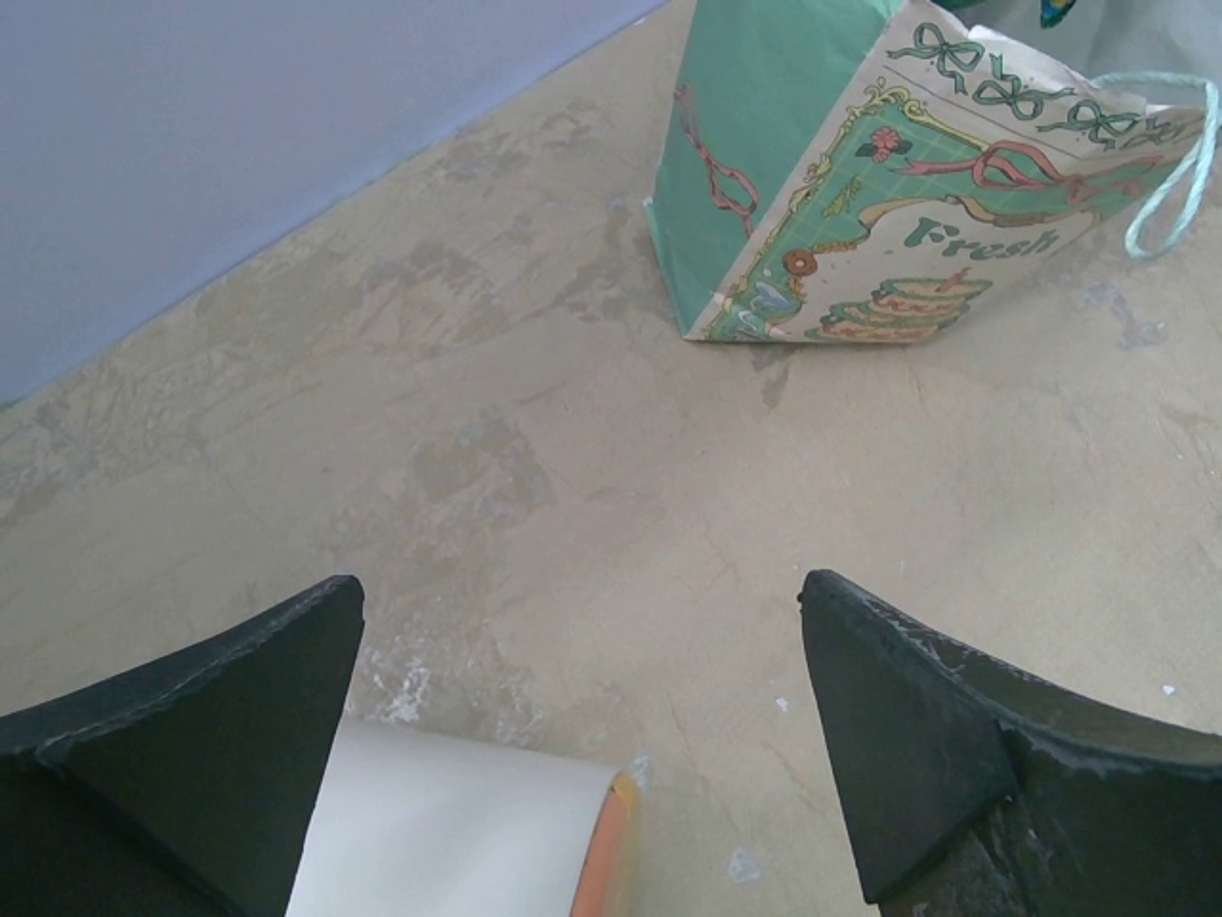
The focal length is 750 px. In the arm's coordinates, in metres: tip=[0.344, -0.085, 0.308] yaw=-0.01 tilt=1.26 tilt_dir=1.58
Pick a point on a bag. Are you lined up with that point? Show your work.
Bag: pixel (965, 157)
Spot straight below the gripper: (640, 729)
Offset right in the image ≈ 0.147 m
Offset up in the image ≈ 0.204 m
Image right, in the arm's axes = (cos(yaw), sin(yaw)) = (cos(-0.01), sin(-0.01)) = (1.000, -0.010)
Image up, in the arm's axes = (-sin(yaw), cos(yaw)) = (0.010, 1.000)
Move = offset right × image right + offset up × image up = 0.147 × (1.000, -0.010) + 0.204 × (0.010, 1.000) = (0.149, 0.203) m
New position = tip + move = (0.344, -0.085) + (0.149, 0.203) = (0.493, 0.118) m
Distance to move = √(0.149² + 0.203²) = 0.252 m
Lined up (within 0.02 m)? 0.252 ≥ 0.02, so no
